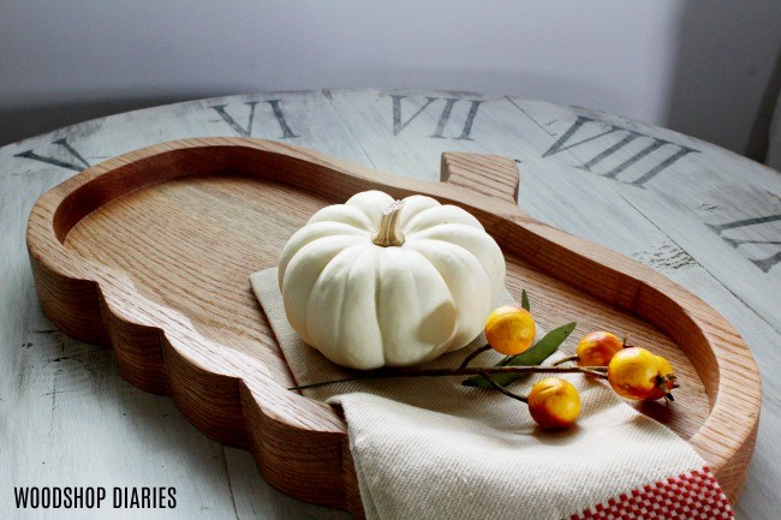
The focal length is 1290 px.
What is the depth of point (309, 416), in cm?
61.6
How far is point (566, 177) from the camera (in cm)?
94.6
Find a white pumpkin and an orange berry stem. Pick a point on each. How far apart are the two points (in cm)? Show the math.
White pumpkin: at (389, 280), depth ≈ 64.5 cm
Orange berry stem: at (459, 372), depth ≈ 65.3 cm
Gap across the image ≈ 5.9 cm
Depth gap = 65.3 - 64.5 = 0.8 cm
Total distance = √(gap across the image² + depth gap²) = √(5.9² + 0.8²) = 6.0 cm
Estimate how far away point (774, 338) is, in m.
0.736
